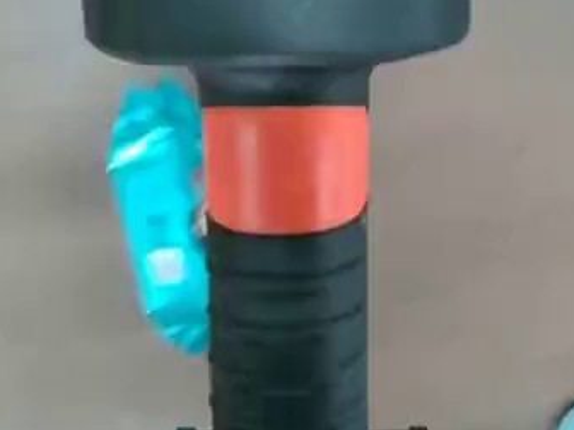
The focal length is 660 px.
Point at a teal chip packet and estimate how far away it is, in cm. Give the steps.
Location: (154, 161)
Edge pixels: (152, 88), (162, 337)
Size in the image = sqrt((162 - 152)^2 + (337 - 88)^2) = 249 px
True size: about 11.7 cm
Distance from the camera = focal length * true size / size in the image = 660 * 11.7 / 249 = 31.0 cm
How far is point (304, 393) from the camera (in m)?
0.100
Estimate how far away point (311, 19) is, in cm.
7.6
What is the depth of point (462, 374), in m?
0.408
